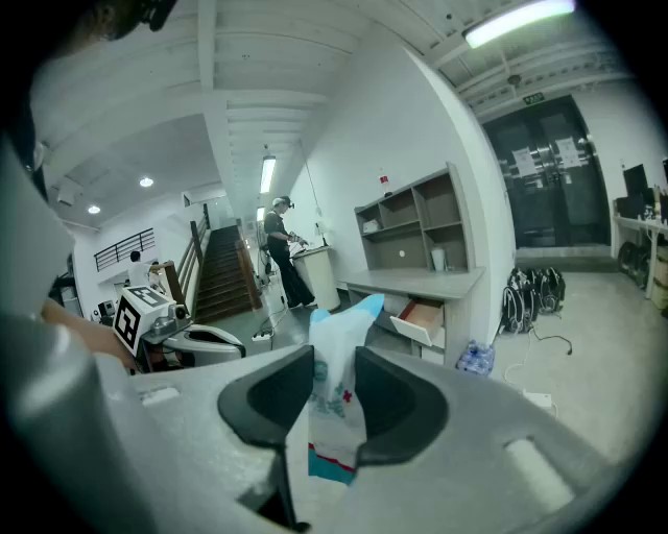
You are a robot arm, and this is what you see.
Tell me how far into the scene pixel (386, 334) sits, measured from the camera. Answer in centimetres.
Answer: Approximately 152.2 centimetres.
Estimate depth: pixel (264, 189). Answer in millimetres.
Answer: Approximately 2905 millimetres.
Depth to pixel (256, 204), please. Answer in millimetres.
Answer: Approximately 4118 millimetres.
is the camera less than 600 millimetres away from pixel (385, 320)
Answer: No.
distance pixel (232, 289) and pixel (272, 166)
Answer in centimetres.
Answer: Approximately 258.4 centimetres.
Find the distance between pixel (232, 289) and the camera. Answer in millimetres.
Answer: Approximately 3038 millimetres.
